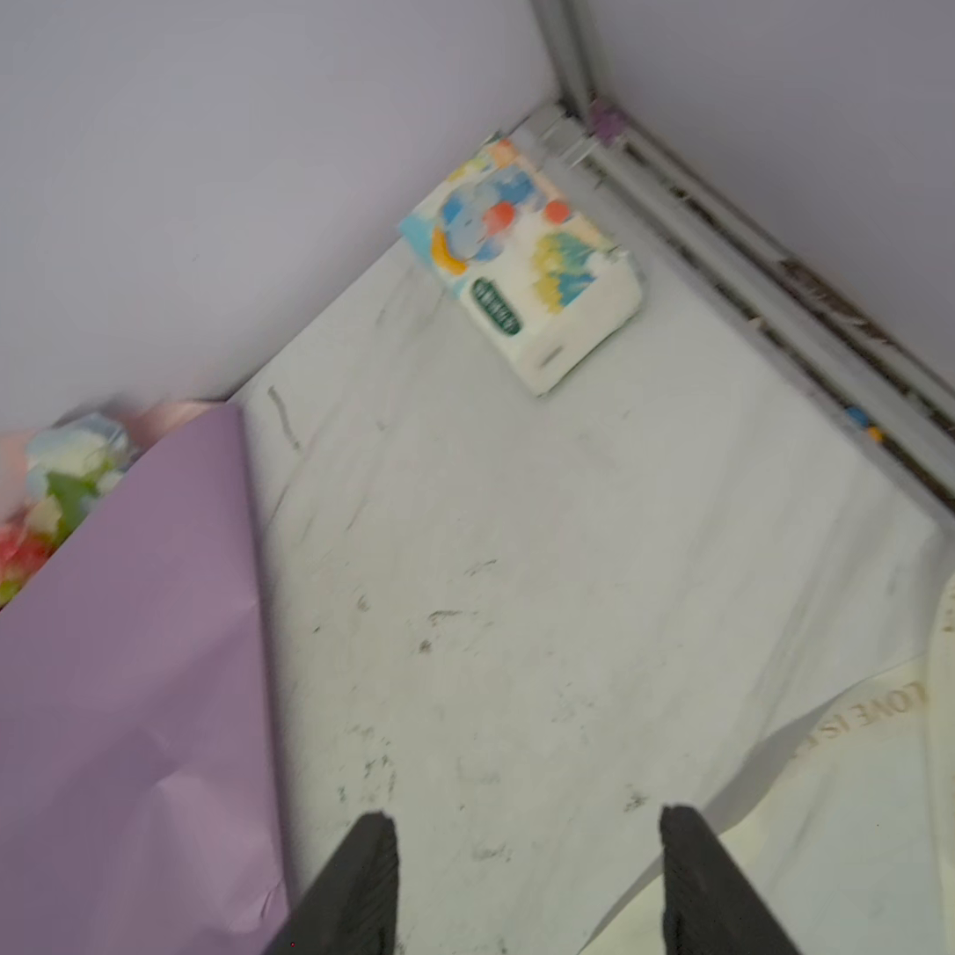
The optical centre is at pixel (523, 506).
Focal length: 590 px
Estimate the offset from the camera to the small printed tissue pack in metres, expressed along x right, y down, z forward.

(0.014, -0.115, 0.330)

